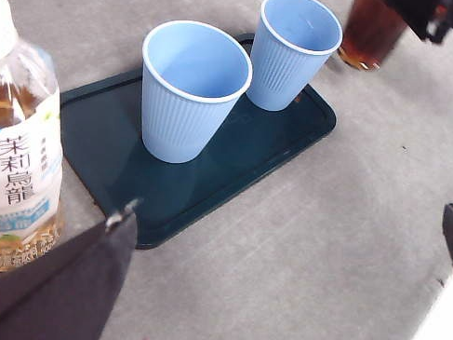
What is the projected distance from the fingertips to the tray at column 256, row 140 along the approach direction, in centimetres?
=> 30 cm
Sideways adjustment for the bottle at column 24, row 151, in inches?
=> 5 in left
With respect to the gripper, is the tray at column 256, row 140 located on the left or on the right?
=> left
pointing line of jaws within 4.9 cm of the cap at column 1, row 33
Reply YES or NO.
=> NO
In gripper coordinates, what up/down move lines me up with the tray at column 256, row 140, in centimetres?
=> 10 cm down
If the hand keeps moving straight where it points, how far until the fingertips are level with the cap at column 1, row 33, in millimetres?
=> 59 mm
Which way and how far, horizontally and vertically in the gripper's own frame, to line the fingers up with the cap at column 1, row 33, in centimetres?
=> 11 cm left and 4 cm up
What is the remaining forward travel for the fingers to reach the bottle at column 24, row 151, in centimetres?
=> 7 cm
